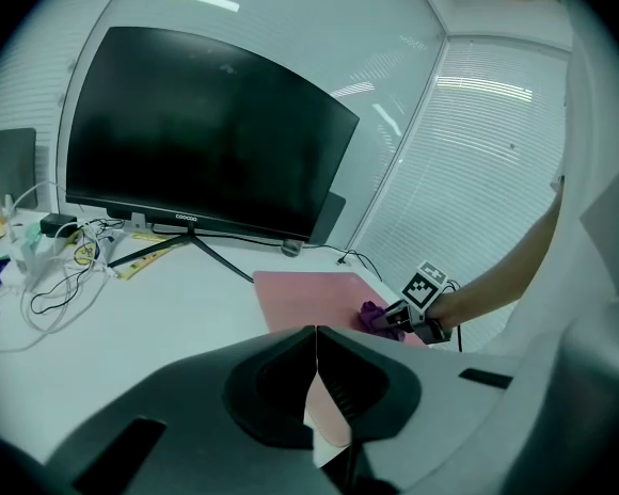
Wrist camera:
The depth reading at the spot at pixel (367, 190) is 75.5 cm.
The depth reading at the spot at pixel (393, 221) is 74.4 cm.
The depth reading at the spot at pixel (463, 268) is 47.1 cm.
